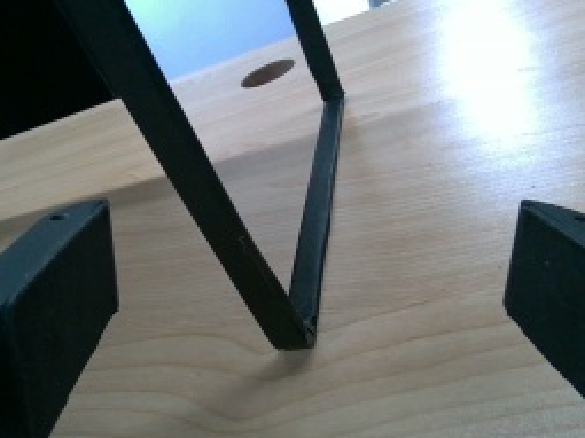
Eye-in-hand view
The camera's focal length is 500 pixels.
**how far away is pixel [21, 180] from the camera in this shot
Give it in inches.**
17.8 in, roughly.

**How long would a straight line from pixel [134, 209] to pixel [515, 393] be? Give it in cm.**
Straight line: 24.1 cm.

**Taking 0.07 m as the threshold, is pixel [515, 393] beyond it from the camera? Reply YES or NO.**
YES

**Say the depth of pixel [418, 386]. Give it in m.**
The depth is 0.146 m.

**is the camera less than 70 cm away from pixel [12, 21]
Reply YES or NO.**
NO

